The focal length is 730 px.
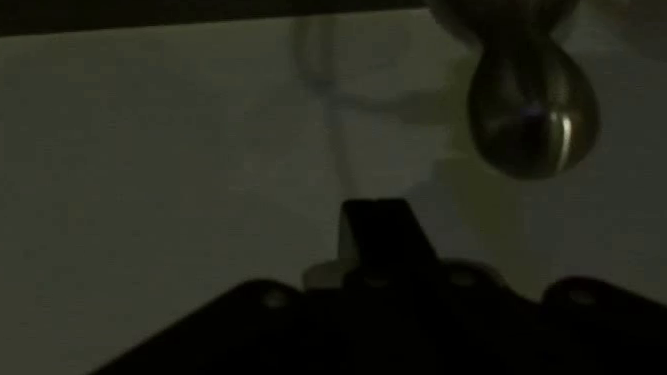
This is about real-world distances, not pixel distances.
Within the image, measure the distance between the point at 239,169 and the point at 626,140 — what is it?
0.168 m

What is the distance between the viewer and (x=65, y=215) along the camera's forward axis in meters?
0.358

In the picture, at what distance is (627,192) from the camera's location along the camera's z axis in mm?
318

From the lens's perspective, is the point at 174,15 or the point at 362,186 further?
the point at 174,15

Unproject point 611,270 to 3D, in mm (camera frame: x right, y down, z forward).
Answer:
(111, 34, 313)

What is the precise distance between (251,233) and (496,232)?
0.356 ft

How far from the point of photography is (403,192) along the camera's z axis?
33.3 cm

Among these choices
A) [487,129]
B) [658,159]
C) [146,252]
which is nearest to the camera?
[487,129]

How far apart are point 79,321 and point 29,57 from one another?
146 mm

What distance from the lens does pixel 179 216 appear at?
1.142ft

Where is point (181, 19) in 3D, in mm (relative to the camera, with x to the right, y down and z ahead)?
(-78, -86, 367)

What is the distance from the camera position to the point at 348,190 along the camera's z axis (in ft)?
1.107

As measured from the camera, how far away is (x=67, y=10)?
1.228 feet

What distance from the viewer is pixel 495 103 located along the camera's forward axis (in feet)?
0.576

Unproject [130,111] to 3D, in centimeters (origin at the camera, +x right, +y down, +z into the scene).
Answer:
(-10.3, -3.9, 36.4)

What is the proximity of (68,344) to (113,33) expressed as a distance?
0.161 metres

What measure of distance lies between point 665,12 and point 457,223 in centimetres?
12.5

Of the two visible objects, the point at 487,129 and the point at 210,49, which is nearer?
the point at 487,129

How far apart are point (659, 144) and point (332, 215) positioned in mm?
138

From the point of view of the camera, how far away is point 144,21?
1.212 ft

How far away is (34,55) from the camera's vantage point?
1.248 ft

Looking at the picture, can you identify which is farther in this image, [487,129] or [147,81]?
[147,81]

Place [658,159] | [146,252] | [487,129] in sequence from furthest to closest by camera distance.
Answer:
[146,252]
[658,159]
[487,129]
